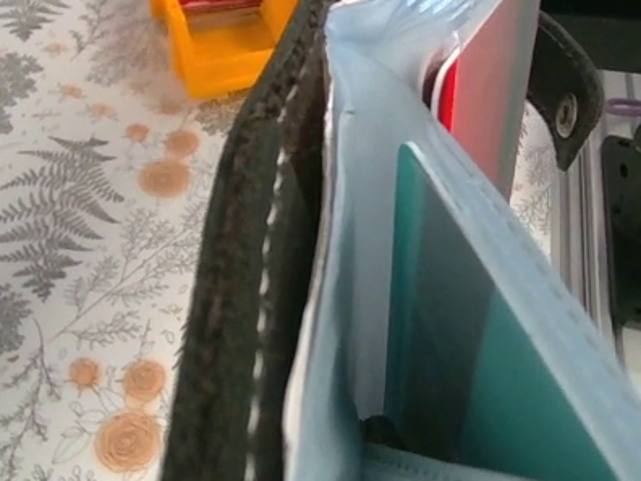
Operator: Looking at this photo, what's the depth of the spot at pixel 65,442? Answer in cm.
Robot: 43.5cm.
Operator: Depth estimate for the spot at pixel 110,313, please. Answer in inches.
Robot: 19.3in.
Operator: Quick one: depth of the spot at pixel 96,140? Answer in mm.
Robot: 582mm.
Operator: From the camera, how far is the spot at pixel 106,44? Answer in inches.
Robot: 25.6in.
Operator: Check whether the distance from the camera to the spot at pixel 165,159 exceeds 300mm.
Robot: Yes.
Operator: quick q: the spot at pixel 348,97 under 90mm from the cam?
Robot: Yes.
